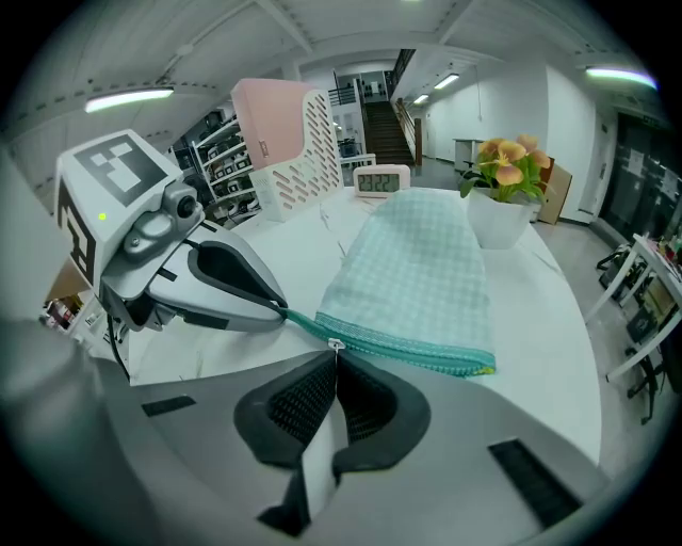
<question>the camera and pixel (203, 183) more than 4800 mm apart?
(1) Yes (2) No</question>
<answer>(2)</answer>
<question>the camera and pixel (324, 146) more than 900 mm apart?
(1) Yes (2) No</question>
<answer>(2)</answer>
<question>the camera and pixel (444, 287) more than 200 mm apart?
(1) Yes (2) No</question>
<answer>(2)</answer>
<question>the camera and pixel (392, 145) more than 1000 mm apart?
(1) No (2) Yes</question>
<answer>(2)</answer>
<question>the camera and pixel (426, 319) more than 250 mm apart?
(1) Yes (2) No</question>
<answer>(2)</answer>
<question>the camera and pixel (244, 328) more than 200 mm apart?
(1) No (2) Yes</question>
<answer>(1)</answer>
